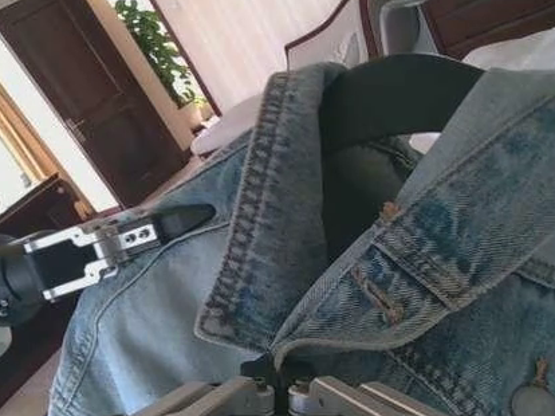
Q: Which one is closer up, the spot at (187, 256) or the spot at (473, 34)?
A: the spot at (187, 256)
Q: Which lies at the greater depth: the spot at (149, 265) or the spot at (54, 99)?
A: the spot at (54, 99)
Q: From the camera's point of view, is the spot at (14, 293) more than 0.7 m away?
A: no
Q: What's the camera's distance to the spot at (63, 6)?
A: 4.75 m
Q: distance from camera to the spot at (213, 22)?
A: 4.34 m
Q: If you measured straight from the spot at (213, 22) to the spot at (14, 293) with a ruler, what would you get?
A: 4.29 m
